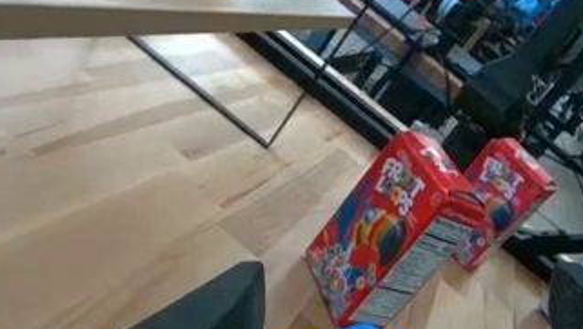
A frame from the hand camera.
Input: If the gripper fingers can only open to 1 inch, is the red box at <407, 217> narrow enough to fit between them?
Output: no
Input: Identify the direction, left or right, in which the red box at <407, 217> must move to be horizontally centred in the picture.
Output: left
